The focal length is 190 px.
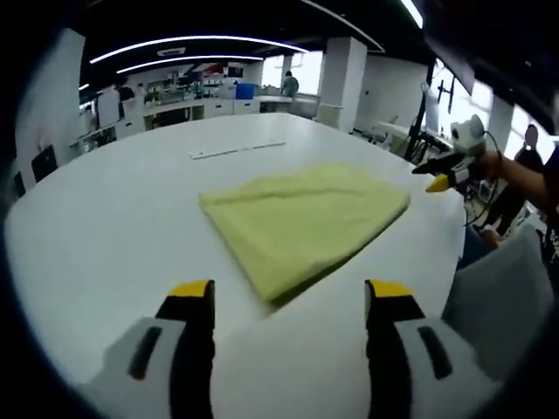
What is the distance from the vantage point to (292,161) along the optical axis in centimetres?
46.3

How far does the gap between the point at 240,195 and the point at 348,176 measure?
0.25 meters

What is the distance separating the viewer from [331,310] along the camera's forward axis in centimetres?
16.7

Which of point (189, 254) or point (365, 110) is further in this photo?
point (365, 110)

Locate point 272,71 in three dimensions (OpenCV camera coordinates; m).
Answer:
(-0.546, -4.906, 5.340)

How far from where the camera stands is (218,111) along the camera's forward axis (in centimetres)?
203.8

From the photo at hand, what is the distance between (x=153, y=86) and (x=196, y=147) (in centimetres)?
597.7

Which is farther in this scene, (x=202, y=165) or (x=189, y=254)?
(x=202, y=165)

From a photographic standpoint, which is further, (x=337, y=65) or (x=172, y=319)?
(x=337, y=65)

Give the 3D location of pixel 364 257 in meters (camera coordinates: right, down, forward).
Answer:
(0.104, 0.069, 0.229)

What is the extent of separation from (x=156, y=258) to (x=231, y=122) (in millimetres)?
802

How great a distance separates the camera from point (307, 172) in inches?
16.18

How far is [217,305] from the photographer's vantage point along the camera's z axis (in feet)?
0.52

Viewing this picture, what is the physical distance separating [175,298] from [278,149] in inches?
19.91

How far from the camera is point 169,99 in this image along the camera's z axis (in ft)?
8.47

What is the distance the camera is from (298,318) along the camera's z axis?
0.16 meters

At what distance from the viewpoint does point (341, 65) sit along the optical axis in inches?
125.82

